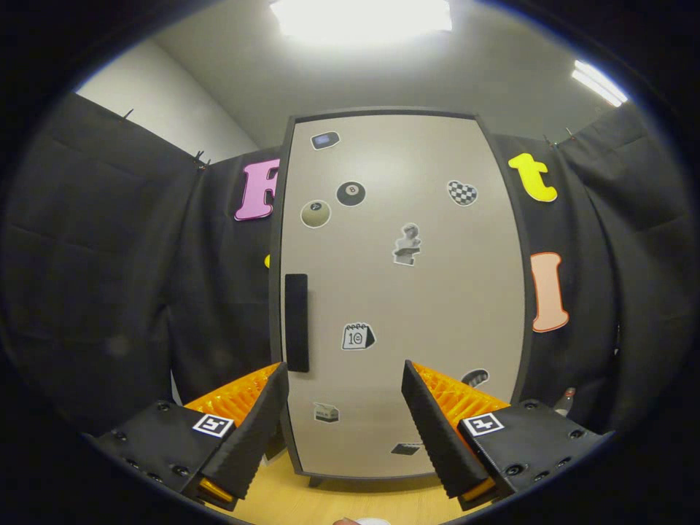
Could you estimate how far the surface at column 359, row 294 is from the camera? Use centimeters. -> About 30.1 cm.
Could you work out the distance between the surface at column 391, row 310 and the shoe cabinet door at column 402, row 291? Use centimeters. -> About 3.1 cm.
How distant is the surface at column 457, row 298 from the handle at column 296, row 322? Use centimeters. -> About 20.8 cm.
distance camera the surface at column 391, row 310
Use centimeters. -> About 29.2 cm.
